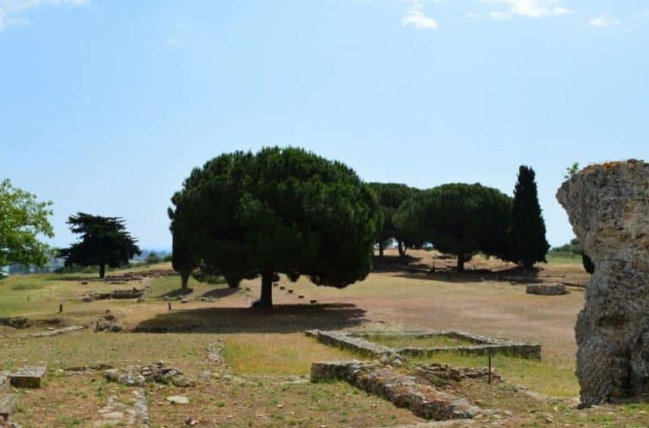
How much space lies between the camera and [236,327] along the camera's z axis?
26435mm

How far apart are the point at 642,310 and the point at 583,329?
3.68 feet

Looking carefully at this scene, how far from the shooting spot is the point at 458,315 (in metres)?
29.7

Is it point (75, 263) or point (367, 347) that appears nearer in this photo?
point (367, 347)

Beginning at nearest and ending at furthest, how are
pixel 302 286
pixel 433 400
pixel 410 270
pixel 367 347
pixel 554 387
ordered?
pixel 433 400 → pixel 554 387 → pixel 367 347 → pixel 302 286 → pixel 410 270

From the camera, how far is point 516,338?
2310 cm

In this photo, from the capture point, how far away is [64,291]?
43533 mm

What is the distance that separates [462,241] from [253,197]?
33981 mm

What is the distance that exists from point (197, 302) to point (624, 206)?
2766 cm

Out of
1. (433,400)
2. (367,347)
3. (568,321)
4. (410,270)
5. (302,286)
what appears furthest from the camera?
(410,270)

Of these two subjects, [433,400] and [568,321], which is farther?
[568,321]

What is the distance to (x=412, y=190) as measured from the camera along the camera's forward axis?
7700 cm

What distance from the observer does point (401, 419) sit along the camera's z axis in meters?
11.0

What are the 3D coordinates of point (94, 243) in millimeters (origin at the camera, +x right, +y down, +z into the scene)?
(-21898, 2839, 62988)

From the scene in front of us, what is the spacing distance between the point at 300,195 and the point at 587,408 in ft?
64.0

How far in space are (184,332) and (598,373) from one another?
643 inches

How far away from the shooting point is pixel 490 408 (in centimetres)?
1208

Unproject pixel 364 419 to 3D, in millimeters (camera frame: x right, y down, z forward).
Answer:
(642, 3327, 10958)

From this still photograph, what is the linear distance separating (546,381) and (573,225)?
419cm

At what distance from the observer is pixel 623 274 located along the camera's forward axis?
12502mm

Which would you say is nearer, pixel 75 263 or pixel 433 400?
pixel 433 400

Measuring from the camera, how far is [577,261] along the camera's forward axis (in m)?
72.2

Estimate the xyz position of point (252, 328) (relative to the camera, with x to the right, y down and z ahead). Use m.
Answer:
(-2.82, 4.50, 26.29)
